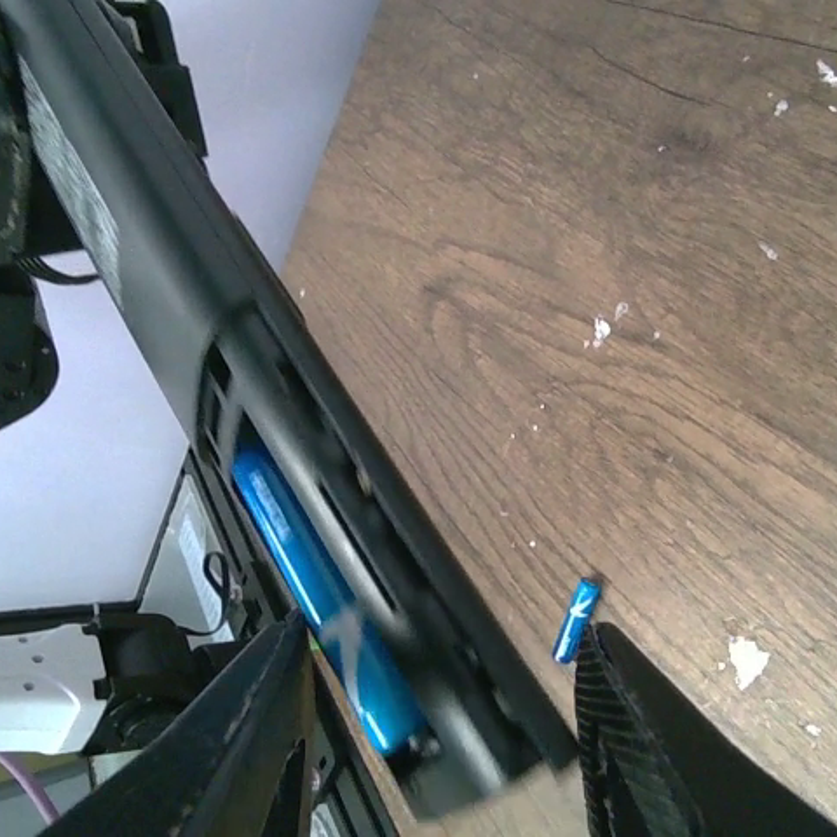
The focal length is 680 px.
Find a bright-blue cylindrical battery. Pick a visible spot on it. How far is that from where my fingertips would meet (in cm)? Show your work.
Where the fingertips would meet: pixel (473, 664), depth ≈ 9.5 cm
Bright-blue cylindrical battery: pixel (382, 698), depth ≈ 7.4 cm
Ahead = object depth - fingertip depth = 7.4 - 9.5 = -2.1 cm
Right of the fingertips ≈ -1.0 cm
Down from the fingertips ≈ -0.4 cm
Distance = √(ahead² + right² + down²) = √((-2.1)² + (-1.0)² + (-0.4)²) = 2.4 cm
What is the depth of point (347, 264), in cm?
52.6
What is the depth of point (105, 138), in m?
0.091
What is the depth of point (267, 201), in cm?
63.8
